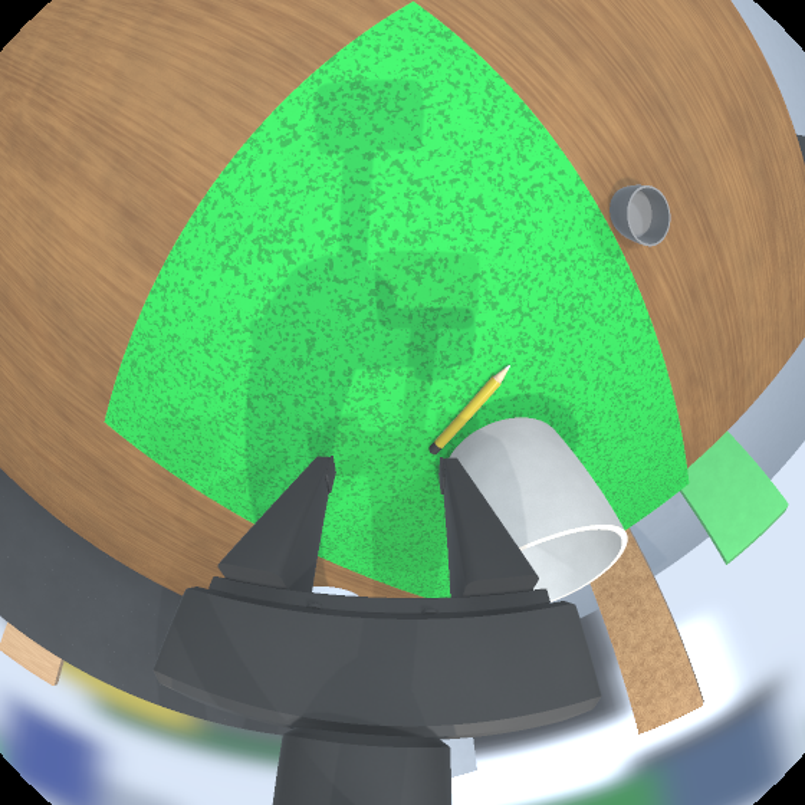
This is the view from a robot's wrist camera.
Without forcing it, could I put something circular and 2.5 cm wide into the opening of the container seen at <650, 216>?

Yes

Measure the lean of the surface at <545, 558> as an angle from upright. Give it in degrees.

Roughly 3 deg

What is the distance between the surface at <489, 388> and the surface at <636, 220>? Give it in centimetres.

Roughly 15.3 cm

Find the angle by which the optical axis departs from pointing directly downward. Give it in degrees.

Roughly 34 deg

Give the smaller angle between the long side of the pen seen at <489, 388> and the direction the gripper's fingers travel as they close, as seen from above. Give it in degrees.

Roughly 56 deg

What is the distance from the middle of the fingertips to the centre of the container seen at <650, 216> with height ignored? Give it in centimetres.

Roughly 20.3 cm

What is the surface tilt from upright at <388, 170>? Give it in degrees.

Roughly 90 deg

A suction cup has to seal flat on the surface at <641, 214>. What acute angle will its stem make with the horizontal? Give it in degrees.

Roughly 90 deg

